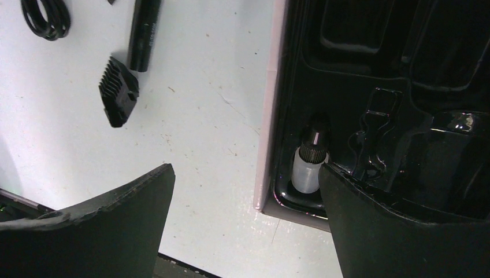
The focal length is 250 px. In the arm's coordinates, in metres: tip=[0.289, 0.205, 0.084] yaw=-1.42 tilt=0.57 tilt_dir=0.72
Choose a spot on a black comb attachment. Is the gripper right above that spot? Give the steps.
Black comb attachment: at (118, 86)
Spot straight below the gripper: (252, 160)
Error right in the picture ~ -0.150 m
Error up in the picture ~ 0.029 m
Picture right, in the arm's axes = (cos(yaw), sin(yaw)) = (cos(-1.42), sin(-1.42)) = (0.150, -0.989)
Picture up, in the arm's axes = (-sin(yaw), cos(yaw)) = (0.989, 0.150)
Move = error right * picture right + error up * picture up = -0.150 * (0.150, -0.989) + 0.029 * (0.989, 0.150) = (0.006, 0.153) m
Goal = tip + move = (0.289, 0.205) + (0.006, 0.153) = (0.295, 0.358) m
Distance to move = sqrt(0.006**2 + 0.153**2) = 0.153 m
Lined up (within 0.02 m)? 0.153 >= 0.02, so no
